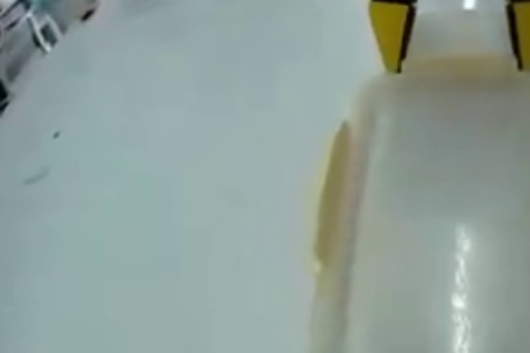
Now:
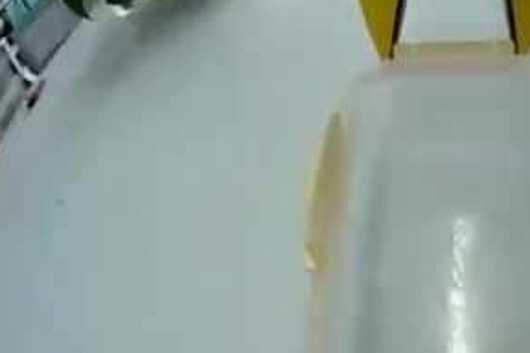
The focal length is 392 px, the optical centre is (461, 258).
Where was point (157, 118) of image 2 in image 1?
out of view
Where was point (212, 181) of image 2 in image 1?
out of view
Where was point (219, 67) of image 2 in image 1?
out of view
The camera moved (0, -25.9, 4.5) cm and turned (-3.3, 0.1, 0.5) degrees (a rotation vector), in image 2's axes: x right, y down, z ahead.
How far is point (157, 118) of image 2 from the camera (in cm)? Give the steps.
Same point in image 1: out of view, so can't triangulate
Depth ≈ 27.5 cm
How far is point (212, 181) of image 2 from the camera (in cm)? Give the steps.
Same point in image 1: out of view, so can't triangulate
Depth ≈ 24.0 cm
